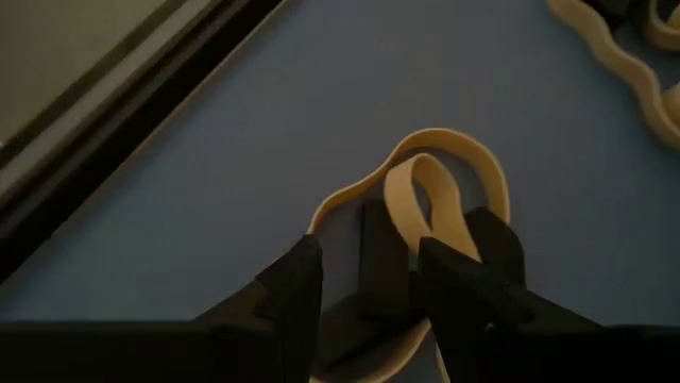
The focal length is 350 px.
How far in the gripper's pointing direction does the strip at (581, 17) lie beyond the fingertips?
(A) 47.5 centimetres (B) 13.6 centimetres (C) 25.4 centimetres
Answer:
(B) 13.6 centimetres
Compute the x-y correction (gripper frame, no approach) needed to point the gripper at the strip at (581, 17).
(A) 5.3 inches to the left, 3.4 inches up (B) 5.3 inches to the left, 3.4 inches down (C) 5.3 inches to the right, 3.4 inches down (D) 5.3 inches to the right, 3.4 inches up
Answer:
(D) 5.3 inches to the right, 3.4 inches up
